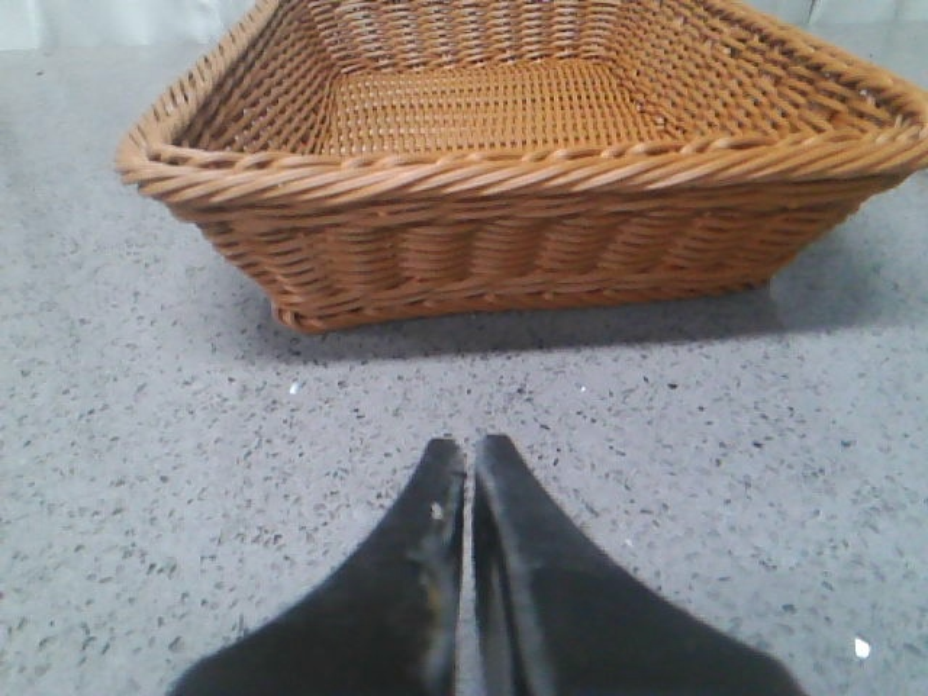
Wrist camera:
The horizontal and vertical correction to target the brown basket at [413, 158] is 0.5 inches to the left and 1.8 inches up.
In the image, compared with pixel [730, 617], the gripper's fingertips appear higher.
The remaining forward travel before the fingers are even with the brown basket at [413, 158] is 3.6 inches.
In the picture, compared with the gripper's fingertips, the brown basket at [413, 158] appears higher.
